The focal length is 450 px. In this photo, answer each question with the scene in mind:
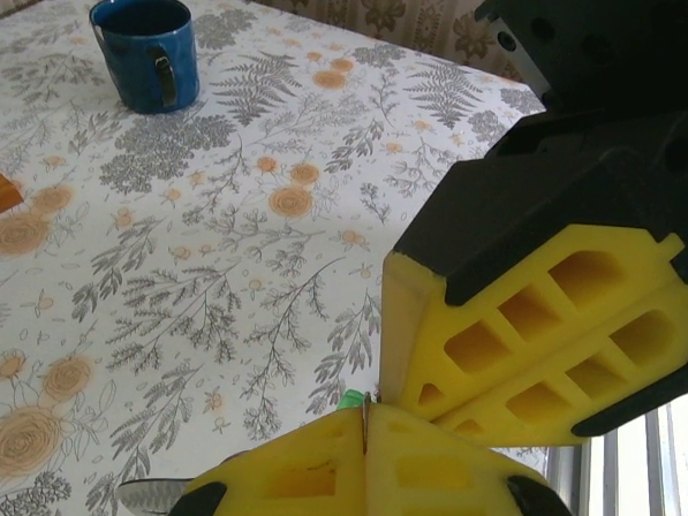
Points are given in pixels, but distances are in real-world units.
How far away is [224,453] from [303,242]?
17.8cm

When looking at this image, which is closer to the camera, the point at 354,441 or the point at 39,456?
the point at 354,441

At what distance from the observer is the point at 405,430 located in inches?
3.10

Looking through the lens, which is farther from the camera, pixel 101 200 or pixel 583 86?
pixel 101 200

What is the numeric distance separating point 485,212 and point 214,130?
434 millimetres

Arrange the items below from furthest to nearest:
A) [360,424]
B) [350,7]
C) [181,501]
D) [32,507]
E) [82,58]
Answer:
1. [350,7]
2. [82,58]
3. [32,507]
4. [360,424]
5. [181,501]

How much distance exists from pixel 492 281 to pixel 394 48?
617mm

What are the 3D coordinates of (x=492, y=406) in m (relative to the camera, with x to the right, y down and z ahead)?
(0.031, 0.031, 0.092)

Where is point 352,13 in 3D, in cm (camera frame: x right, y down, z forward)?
(1.2, -36.7, 67.4)

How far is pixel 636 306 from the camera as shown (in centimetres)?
8.0

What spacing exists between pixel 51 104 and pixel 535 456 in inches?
21.56

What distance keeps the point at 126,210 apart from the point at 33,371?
149 mm

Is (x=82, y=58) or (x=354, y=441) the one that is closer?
(x=354, y=441)

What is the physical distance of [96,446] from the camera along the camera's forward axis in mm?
272

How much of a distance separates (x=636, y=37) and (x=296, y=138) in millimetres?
420

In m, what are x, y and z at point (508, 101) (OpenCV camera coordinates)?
(0.210, -0.199, 0.565)

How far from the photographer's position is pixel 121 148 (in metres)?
0.439

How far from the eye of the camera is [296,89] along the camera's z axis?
532 mm

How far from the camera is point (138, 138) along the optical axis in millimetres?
450

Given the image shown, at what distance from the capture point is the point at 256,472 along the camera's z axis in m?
0.067

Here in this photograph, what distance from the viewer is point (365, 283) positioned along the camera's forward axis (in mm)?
366

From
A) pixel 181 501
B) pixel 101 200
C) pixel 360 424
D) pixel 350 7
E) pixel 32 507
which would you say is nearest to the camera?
pixel 181 501

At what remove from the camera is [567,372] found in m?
0.089
